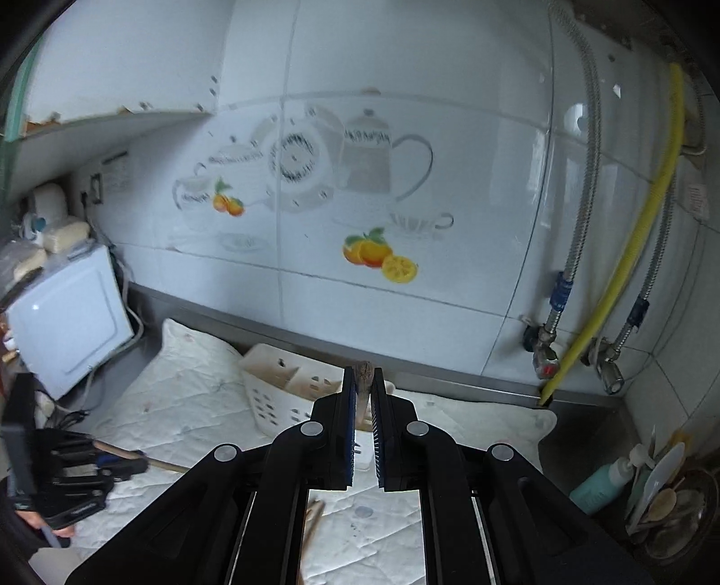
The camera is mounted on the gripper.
From the viewpoint of this photo, the spot at (x=501, y=361) is fifteen inches away.
The distance from the spot at (x=305, y=242) to the spot at (x=389, y=406) is thirteen inches.
The spot at (x=389, y=406) appears at a camera distance of four inches.
Between the spot at (x=305, y=242) and the spot at (x=530, y=102), the more distant from the lens is the spot at (x=305, y=242).
From the lens, the spot at (x=143, y=180) is about sixteen inches away.
Seen from the camera, the spot at (x=393, y=79) lies at a depth of nine inches.
The camera is separated from the spot at (x=451, y=243) by thirteen inches.
Straight-line distance, the spot at (x=143, y=180) to the spot at (x=530, y=102): twenty-six inches.
